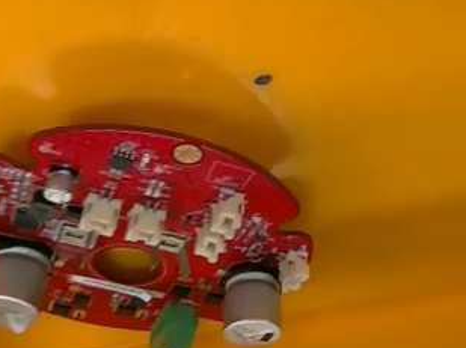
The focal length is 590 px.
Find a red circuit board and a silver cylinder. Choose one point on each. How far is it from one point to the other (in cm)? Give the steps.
Red circuit board: at (183, 181), depth ≈ 14.0 cm
Silver cylinder: at (251, 309), depth ≈ 15.5 cm
Gap in the image plane ≈ 3.8 cm
Depth gap = 15.5 − 14.0 = 1.5 cm
Total distance = √(gap in the image plane² + depth gap²) = √(3.8² + 1.5²) = 4.1 cm
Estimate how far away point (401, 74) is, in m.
0.146
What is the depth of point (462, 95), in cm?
15.1
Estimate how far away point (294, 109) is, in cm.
14.8
